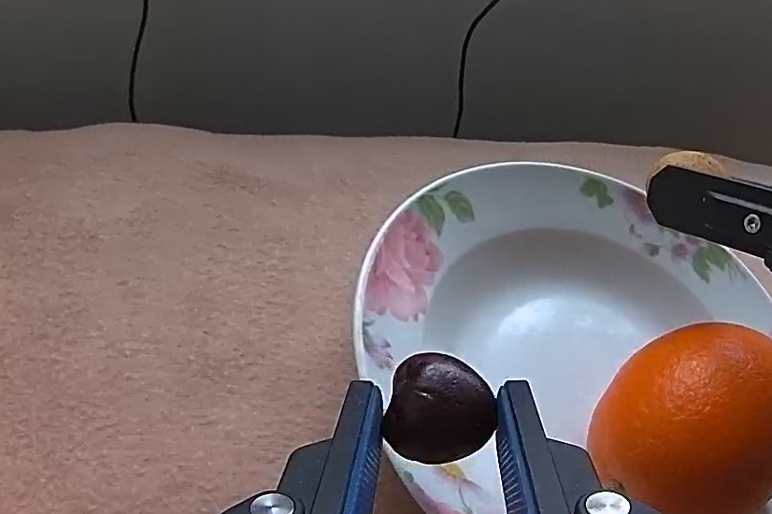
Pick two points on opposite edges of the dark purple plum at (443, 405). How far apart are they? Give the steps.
Actual size ≈ 2.3 cm
Edge pixels: (431, 464), (454, 357)
Size in pixels = √((454 - 431)² + (464 - 357)²) = 109 px
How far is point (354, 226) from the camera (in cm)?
23.0
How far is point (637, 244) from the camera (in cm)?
23.5
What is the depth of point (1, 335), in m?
0.152
